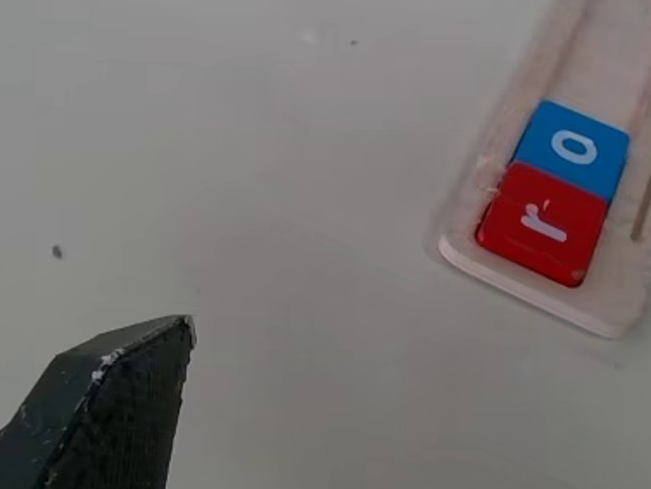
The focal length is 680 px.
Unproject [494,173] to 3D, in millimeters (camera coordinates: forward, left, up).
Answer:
(209, -52, 22)

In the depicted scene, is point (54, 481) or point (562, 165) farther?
point (562, 165)

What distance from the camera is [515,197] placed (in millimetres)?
198

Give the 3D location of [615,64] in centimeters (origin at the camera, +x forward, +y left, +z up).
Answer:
(24.6, -10.6, 6.5)

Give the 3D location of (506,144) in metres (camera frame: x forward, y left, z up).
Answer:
(0.217, -0.058, 0.032)

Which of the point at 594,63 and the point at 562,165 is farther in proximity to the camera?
the point at 594,63

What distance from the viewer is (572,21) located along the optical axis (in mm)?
260

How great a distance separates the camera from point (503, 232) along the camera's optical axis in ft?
0.63

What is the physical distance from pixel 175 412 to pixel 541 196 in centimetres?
13.9

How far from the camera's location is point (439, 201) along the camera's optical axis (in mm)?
204

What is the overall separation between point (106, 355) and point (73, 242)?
0.11 meters

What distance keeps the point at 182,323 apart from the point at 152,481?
0.084ft

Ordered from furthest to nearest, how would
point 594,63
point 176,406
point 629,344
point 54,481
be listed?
point 594,63, point 629,344, point 176,406, point 54,481

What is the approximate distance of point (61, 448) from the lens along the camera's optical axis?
0.06 m

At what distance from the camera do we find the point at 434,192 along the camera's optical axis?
20.6cm

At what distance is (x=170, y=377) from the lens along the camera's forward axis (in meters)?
0.09

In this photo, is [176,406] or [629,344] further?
[629,344]

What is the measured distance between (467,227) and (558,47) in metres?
0.10

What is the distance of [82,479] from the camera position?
6.5 centimetres

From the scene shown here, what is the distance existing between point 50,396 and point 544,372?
13.5 centimetres

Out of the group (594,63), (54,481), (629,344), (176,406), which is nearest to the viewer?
(54,481)

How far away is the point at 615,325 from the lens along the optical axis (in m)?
0.18
